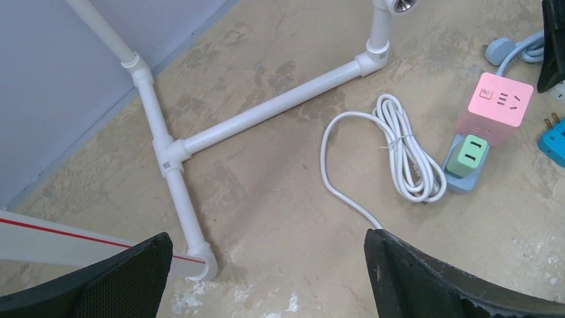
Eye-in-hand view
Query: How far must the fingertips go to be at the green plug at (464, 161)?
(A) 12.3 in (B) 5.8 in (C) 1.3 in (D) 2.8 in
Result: A
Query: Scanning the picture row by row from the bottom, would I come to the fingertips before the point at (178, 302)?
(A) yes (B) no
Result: B
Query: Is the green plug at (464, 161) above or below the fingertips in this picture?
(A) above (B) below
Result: A
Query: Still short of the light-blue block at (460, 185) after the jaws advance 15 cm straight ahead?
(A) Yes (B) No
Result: A
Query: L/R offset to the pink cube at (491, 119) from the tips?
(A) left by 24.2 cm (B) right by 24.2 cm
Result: B
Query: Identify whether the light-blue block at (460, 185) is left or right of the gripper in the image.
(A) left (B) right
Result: B
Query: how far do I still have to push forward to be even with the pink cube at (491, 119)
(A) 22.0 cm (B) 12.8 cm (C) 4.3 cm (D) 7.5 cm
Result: A
